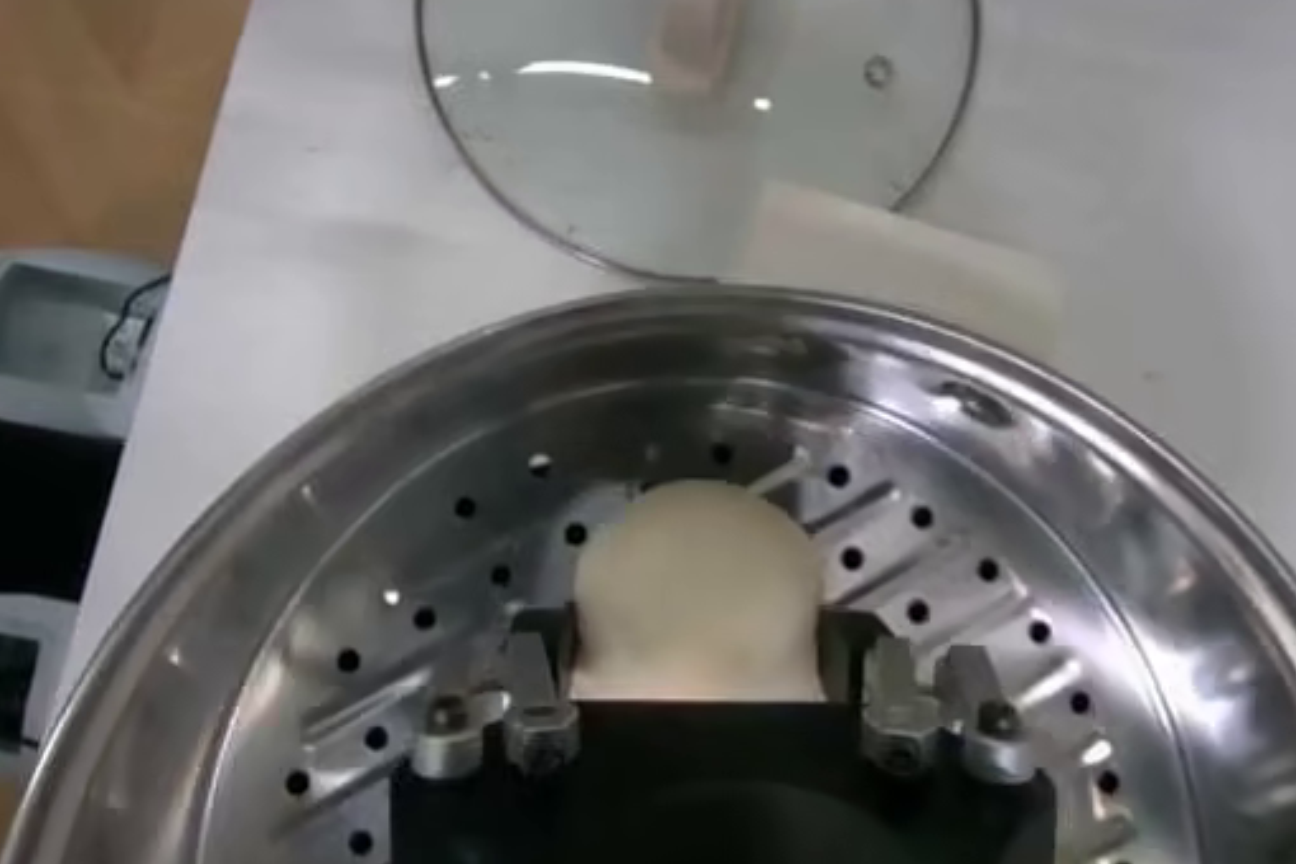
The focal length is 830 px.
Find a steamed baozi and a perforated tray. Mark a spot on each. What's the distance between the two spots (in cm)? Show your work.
Steamed baozi: at (697, 578), depth ≈ 23.2 cm
Perforated tray: at (367, 689), depth ≈ 23.6 cm
Gap across the image ≈ 9.9 cm
Depth gap = 23.6 - 23.2 = 0.4 cm
Distance = √(gap across the image² + depth gap²) = √(9.9² + 0.4²) = 9.9 cm
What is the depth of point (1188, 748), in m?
0.213
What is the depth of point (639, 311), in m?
0.183
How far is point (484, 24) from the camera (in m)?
0.418
